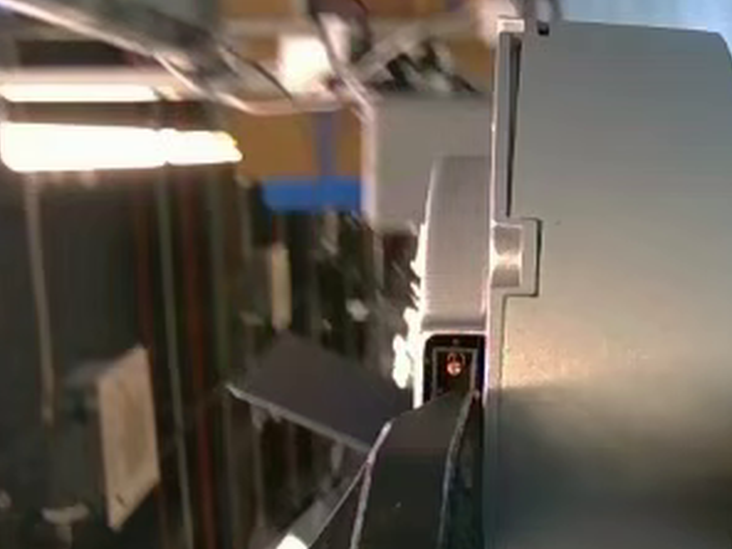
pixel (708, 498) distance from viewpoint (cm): 9
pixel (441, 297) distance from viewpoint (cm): 11
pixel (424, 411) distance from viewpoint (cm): 9
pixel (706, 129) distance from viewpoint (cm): 9
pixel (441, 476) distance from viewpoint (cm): 8
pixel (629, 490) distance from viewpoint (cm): 9
